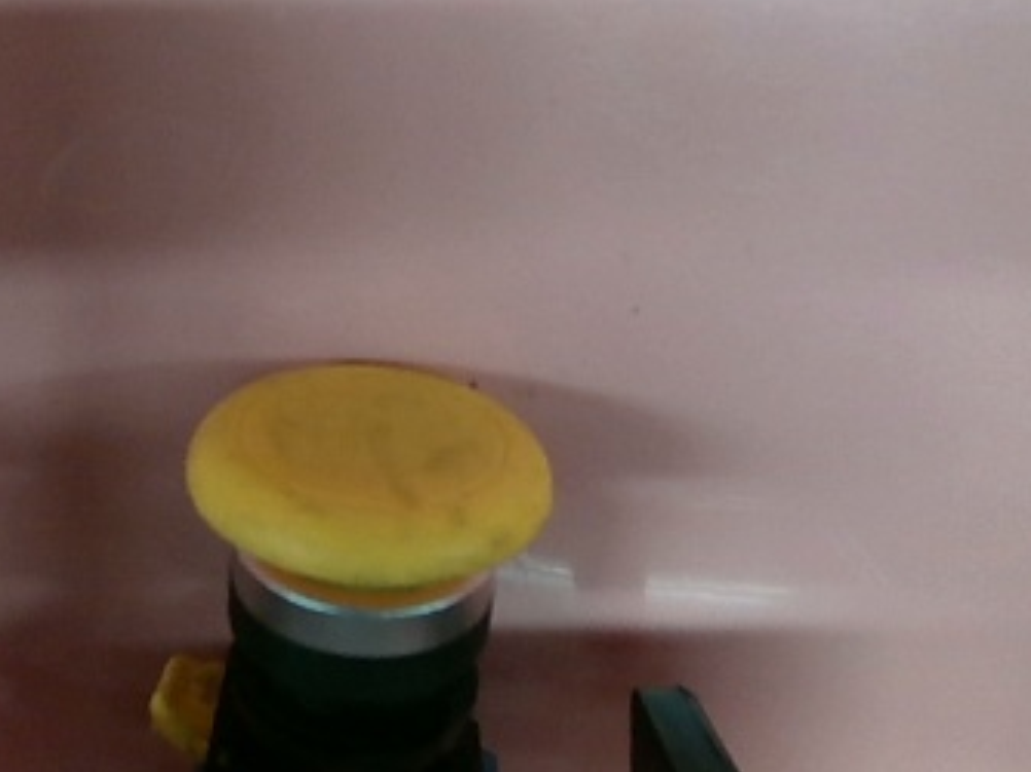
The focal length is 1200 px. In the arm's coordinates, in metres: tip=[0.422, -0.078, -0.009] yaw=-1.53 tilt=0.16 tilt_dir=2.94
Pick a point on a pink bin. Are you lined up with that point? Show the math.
Pink bin: pixel (294, 10)
Going straight down, the gripper lands at: (282, 724)
Gap right in the image ≈ 0.004 m
Gap up in the image ≈ 0.096 m
Image right, in the arm's axes = (cos(yaw), sin(yaw)) = (cos(-1.53), sin(-1.53)) = (0.041, -0.999)
Image up, in the arm's axes = (-sin(yaw), cos(yaw)) = (0.999, 0.041)
Move = gap right × image right + gap up × image up = 0.004 × (0.041, -0.999) + 0.096 × (0.999, 0.041) = (0.096, 0.000) m
Goal = tip + move = (0.422, -0.078) + (0.096, 0.000) = (0.518, -0.078) m
Distance to move = √(0.096² + 0.000²) = 0.096 m
Lined up (within 0.02 m)? 0.096 ≥ 0.02, so no
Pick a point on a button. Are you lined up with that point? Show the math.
Button: pixel (362, 612)
Going straight down, the gripper lands at: (282, 724)
Gap right in the image ≈ 0.013 m
Gap up in the image ≈ 0.038 m
Image right, in the arm's axes = (cos(yaw), sin(yaw)) = (cos(-1.53), sin(-1.53)) = (0.041, -0.999)
Image up, in the arm's axes = (-sin(yaw), cos(yaw)) = (0.999, 0.041)
Move = gap right × image right + gap up × image up = 0.013 × (0.041, -0.999) + 0.038 × (0.999, 0.041) = (0.038, -0.011) m
Goal = tip + move = (0.422, -0.078) + (0.038, -0.011) = (0.460, -0.089) m
Distance to move = √(0.038² + (-0.011)²) = 0.040 m
Lined up (within 0.02 m)? 0.040 ≥ 0.02, so no
